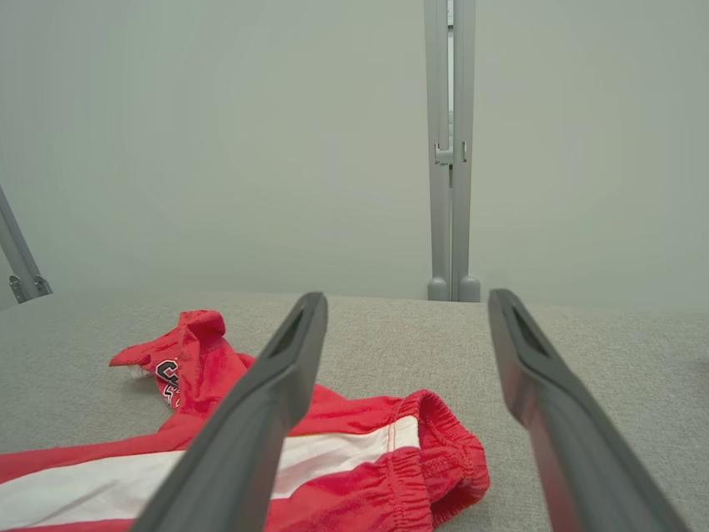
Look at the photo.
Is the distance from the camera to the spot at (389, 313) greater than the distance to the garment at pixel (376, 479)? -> Yes.
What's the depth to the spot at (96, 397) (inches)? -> 14.5 in.
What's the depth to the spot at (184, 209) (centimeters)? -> 84.9 cm.
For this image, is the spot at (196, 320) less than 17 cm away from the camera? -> No.
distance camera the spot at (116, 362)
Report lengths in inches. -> 13.6 in.
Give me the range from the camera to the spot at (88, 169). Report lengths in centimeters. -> 86.3 cm.
